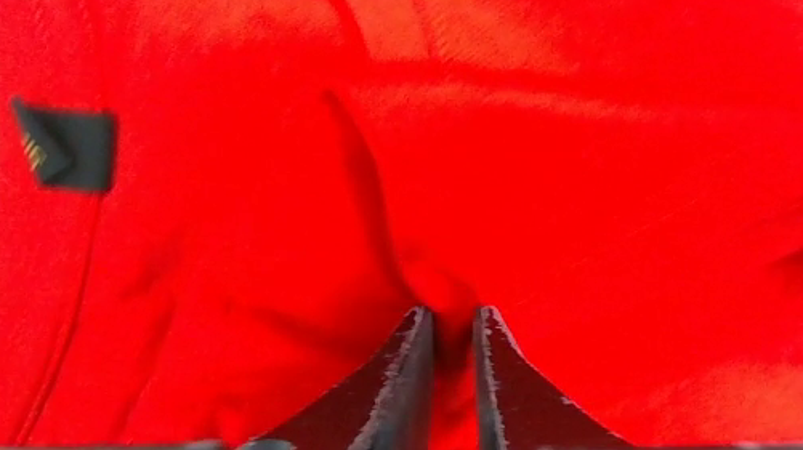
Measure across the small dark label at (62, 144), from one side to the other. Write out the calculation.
Actual size ≈ 1.5 cm
Edge pixels: (55, 187), (68, 112)
Size in pixels = sqrt((68 - 55)^2 + (187 - 112)^2) = 76 px
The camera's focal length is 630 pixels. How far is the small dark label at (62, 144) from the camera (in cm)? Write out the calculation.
Distance = focal length * actual size / size in pixels = 630 * 1.5 / 76 = 12.4 cm
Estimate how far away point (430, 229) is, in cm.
15.0
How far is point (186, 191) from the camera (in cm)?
13.2
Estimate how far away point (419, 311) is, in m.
0.139
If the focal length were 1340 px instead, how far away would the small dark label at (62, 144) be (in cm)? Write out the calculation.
Distance = focal length * actual size / size in pixels = 1340 * 1.5 / 76 = 26.4 cm
